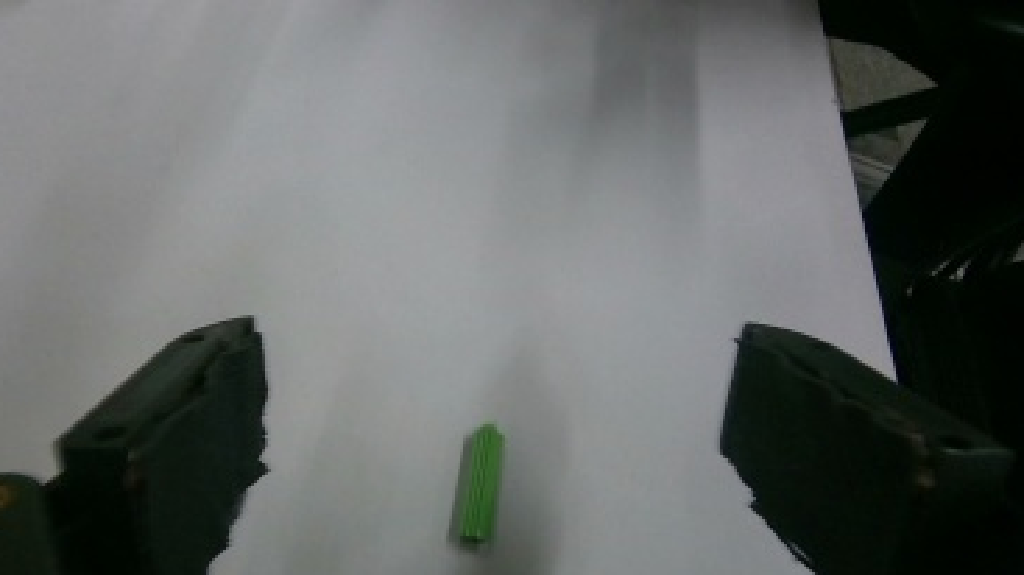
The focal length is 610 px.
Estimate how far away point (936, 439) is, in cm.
6.2
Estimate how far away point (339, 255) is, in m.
0.155
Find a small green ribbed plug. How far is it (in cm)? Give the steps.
Pixel: (481, 484)
Endpoints: (469, 548), (487, 426)
Size in pixels = √((487 - 469)² + (548 - 426)²) = 123 px
Actual size ≈ 2.7 cm
Distance = focal length × actual size / size in pixels = 610 × 2.7 / 123 = 13.4 cm
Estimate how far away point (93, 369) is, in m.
0.128
